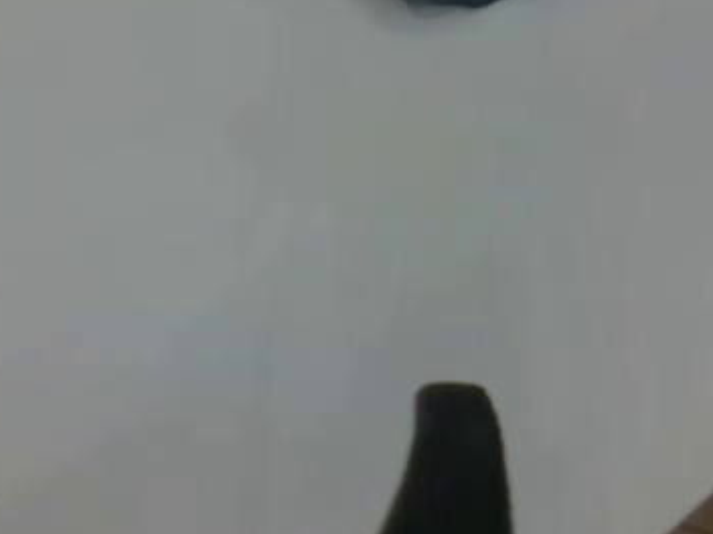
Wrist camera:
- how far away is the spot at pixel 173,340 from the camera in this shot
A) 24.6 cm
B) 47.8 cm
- B
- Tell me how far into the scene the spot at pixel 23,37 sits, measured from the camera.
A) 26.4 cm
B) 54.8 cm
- B
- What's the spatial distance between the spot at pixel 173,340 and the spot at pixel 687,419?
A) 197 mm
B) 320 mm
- A
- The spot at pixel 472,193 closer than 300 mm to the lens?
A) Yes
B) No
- B
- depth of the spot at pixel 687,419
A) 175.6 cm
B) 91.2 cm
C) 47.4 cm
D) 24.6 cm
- C
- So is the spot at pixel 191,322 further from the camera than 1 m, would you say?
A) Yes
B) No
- B
